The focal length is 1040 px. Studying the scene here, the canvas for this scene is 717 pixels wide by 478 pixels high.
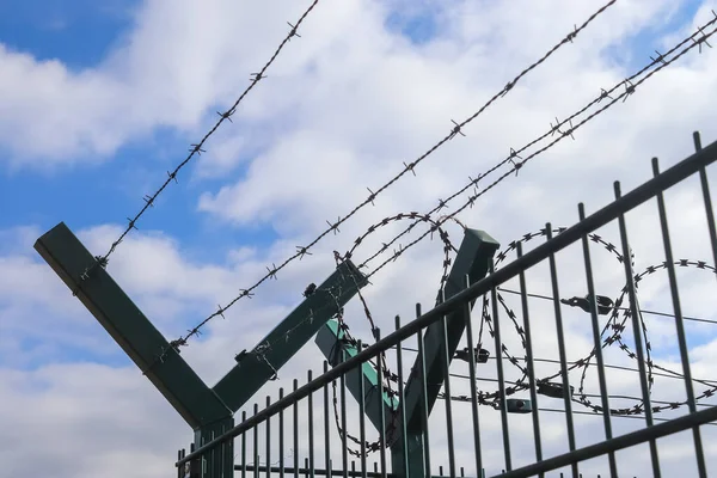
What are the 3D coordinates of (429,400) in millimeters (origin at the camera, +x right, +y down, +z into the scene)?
(407, 926, 5926)

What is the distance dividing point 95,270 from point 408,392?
253 cm

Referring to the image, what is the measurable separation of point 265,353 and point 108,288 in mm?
1234

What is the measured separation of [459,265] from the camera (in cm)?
618

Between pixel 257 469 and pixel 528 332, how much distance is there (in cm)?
274

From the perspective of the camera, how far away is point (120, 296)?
7.49m

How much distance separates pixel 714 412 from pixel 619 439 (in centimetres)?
40

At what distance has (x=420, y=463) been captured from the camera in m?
7.01

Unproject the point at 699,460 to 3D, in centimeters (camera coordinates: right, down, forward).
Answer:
(93, 60, 282)

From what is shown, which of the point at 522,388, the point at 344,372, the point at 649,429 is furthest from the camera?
the point at 522,388

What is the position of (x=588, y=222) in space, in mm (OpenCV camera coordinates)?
(743, -52, 3346)

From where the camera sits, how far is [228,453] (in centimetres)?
661

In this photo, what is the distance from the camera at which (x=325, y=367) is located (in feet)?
16.8

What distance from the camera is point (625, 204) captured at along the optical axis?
127 inches

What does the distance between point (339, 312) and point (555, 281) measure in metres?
4.19

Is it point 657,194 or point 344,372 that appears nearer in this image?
point 657,194

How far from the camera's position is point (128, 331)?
7395 mm

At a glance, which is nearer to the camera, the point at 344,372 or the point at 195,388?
the point at 344,372

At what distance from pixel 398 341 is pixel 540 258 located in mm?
1073

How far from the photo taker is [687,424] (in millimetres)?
2838

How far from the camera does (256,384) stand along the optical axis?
24.8 feet

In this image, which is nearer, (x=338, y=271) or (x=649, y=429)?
(x=649, y=429)

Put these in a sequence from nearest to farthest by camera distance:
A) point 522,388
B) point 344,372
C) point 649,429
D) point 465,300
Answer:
point 649,429 < point 465,300 < point 344,372 < point 522,388
